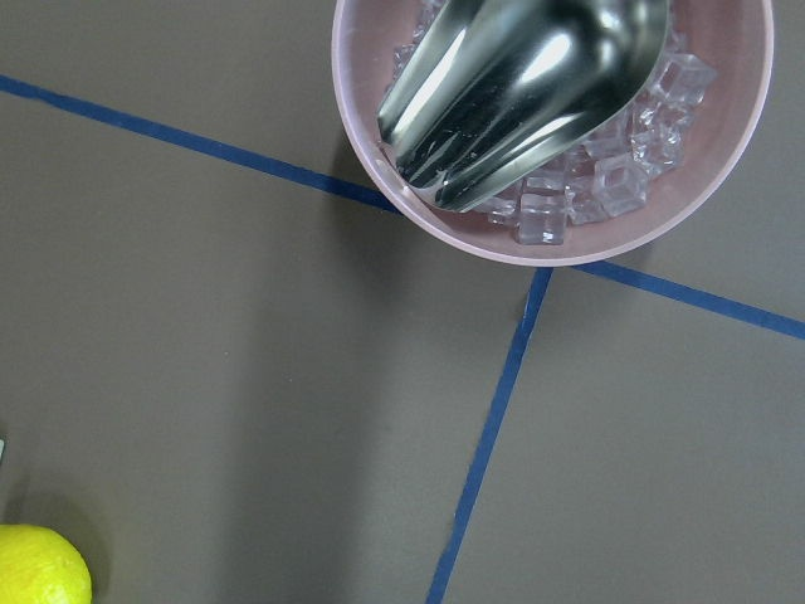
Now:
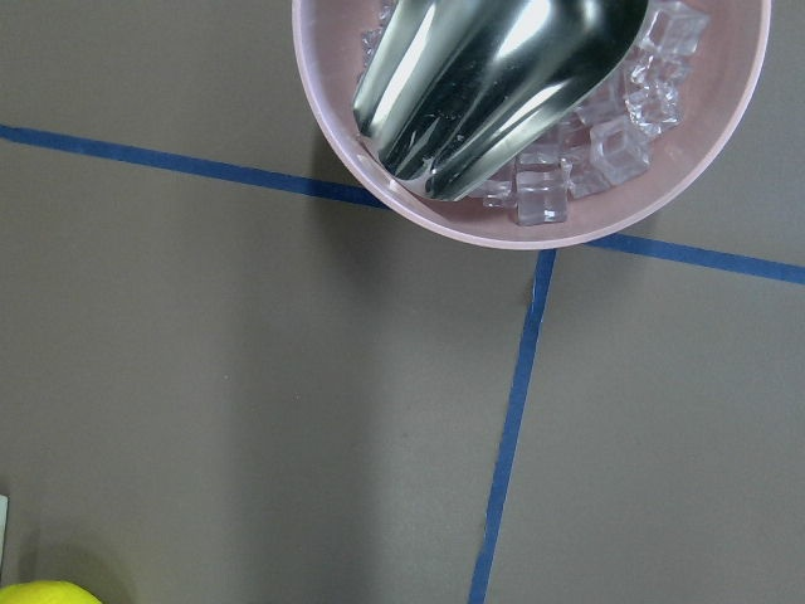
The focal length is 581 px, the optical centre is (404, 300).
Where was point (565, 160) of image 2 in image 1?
[569, 188]
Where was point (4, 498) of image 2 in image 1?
[1, 442]
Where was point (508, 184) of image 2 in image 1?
[513, 203]
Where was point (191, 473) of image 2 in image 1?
[181, 440]
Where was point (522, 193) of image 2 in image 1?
[525, 213]
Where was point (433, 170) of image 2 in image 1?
[445, 182]
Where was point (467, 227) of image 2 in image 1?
[470, 238]
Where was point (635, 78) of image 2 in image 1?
[643, 120]
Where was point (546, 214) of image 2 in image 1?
[545, 236]
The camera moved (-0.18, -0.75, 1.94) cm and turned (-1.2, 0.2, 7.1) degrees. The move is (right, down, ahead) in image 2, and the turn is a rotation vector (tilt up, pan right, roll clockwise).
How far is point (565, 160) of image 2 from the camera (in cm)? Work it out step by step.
Match in image 1: (569, 188)
Lens distortion: small
Corrected for the turn = (569, 188) rotated by (1.2, -0.2, -7.1) degrees = (552, 156)
Shift in x = 552 − 565 = -13 px
Pixels from centre = 552 − 404 = 148 px
Depth = (focal length × move right − pixels from centre × move ahead) ÷ shift = (581 × (-0.18) − 148 × 1.94) ÷ (-13) = (-104.58 − 287.12) ÷ (-13) = -391.7 ÷ (-13) = 30.1 cm
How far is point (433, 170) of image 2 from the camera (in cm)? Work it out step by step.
Match in image 1: (445, 182)
Lens distortion: small
Corrected for the turn = (445, 182) rotated by (1.2, -0.2, -7.1) degrees = (427, 165)
Shift in x = 427 − 433 = -6 px, too small to triangulate
Depth by eye ≈ 29.5 cm
